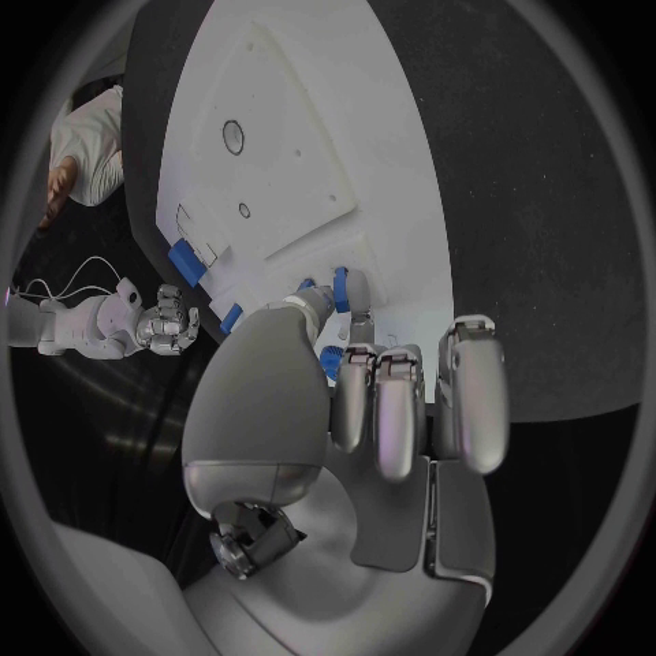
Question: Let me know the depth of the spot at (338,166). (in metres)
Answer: 0.092m

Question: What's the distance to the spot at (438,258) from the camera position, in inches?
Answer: 4.2in

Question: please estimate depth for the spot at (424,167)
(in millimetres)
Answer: 77mm

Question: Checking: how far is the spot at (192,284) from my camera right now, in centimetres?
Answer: 23.3cm

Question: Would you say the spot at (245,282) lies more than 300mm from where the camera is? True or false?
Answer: false

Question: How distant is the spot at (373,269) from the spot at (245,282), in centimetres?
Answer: 17.2cm

